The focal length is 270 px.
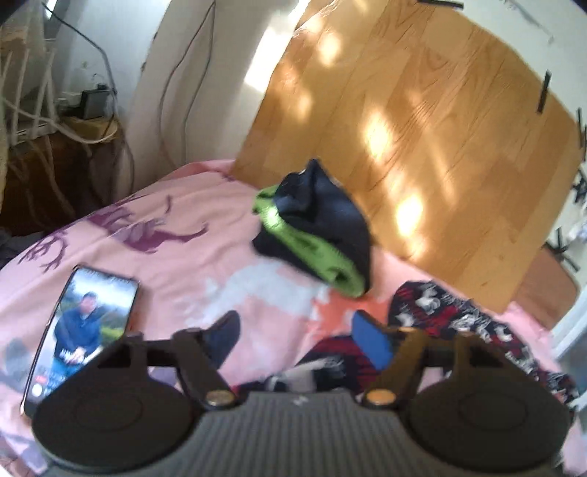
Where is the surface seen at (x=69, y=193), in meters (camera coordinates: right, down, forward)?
(-0.430, -0.104, 0.364)

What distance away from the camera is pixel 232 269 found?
1.001 ft

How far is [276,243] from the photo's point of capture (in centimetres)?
35.9

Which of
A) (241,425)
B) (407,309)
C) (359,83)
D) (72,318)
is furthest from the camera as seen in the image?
(359,83)

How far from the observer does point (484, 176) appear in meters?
0.486

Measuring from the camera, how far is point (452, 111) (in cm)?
44.4

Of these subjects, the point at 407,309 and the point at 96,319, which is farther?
the point at 407,309

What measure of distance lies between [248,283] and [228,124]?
1.293 feet

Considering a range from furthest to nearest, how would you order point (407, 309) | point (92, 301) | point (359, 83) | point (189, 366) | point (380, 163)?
point (380, 163) > point (359, 83) > point (407, 309) > point (92, 301) > point (189, 366)

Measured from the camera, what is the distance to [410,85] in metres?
0.440

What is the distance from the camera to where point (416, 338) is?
0.090 m

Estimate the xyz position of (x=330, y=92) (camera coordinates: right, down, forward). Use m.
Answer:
(0.060, -0.312, 0.478)

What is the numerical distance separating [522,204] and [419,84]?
373 millimetres

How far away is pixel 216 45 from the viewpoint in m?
0.441

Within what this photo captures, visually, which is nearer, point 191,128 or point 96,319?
point 96,319

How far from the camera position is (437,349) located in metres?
0.081

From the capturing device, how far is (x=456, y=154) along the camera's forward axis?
1.582 feet

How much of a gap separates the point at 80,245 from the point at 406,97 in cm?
58.5

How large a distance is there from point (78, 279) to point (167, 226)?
0.475ft

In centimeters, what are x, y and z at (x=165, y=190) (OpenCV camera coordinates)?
(-20.7, -9.1, 37.8)

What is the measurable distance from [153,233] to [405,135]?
48.6 centimetres

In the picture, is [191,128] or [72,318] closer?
[72,318]

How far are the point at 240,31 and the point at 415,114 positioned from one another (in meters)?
0.402
